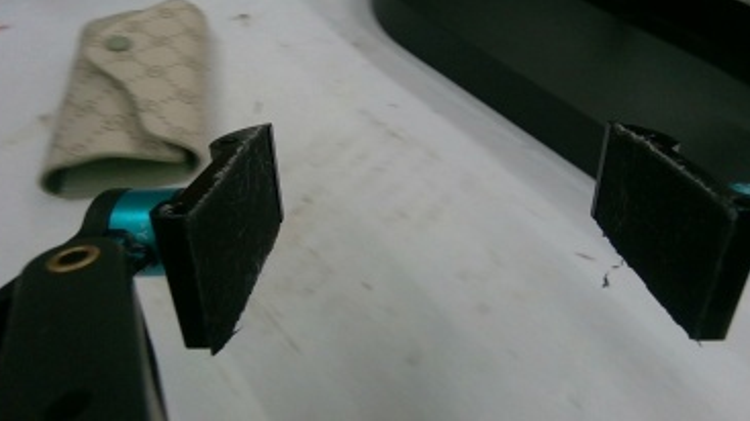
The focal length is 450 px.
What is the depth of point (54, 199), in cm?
18.6
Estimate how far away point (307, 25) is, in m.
0.27
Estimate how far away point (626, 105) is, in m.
0.24
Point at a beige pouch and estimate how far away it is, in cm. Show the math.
Pixel: (127, 144)
Opposite edges: (66, 97), (203, 97)
Apparent size = 203 − 66 = 137 px
True size ≈ 6.1 cm
Distance from the camera = focal length × true size ÷ apparent size = 450 × 6.1 ÷ 137 = 20.0 cm
